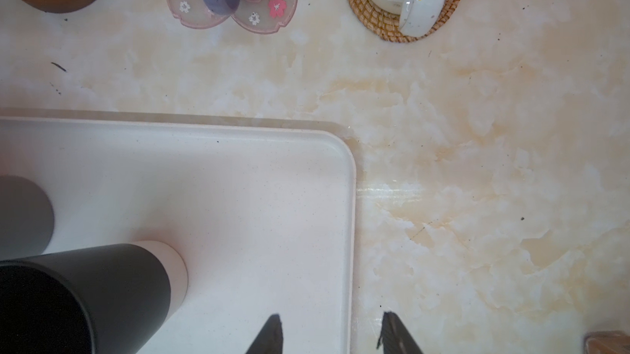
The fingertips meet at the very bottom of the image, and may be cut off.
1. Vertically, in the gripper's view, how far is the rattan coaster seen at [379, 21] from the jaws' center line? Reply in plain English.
Looks like 0.107 m up.
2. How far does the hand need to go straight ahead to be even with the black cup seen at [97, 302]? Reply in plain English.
Estimated 0.028 m.
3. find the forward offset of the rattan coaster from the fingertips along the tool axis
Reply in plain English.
Something like 0.204 m.
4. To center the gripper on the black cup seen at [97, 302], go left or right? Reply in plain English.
Looks like left.
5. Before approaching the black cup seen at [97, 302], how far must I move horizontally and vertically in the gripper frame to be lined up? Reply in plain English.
Move the gripper 0.119 m left and 0.020 m down.
